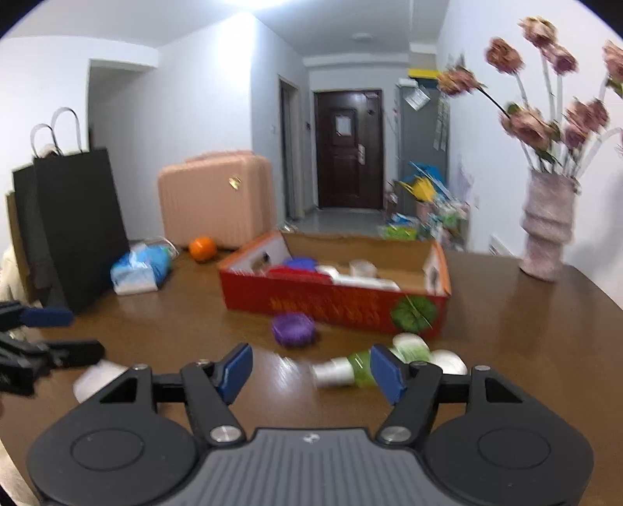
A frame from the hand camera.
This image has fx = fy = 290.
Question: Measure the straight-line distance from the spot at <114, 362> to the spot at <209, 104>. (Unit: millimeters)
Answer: ~3075 mm

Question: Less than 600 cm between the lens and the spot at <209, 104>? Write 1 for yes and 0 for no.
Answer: 1

